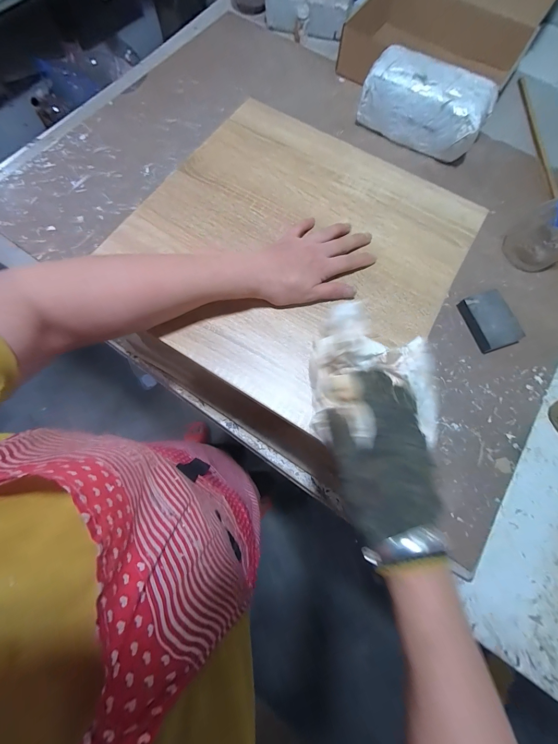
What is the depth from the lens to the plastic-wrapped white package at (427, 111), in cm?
60.7
